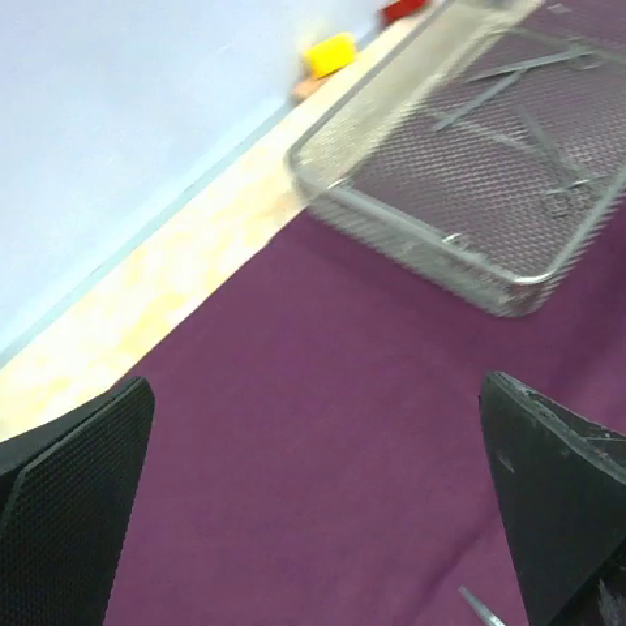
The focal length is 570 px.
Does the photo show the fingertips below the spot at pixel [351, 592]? no
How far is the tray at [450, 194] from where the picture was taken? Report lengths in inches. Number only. 20.4
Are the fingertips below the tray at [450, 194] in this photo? yes
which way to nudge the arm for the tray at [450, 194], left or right right
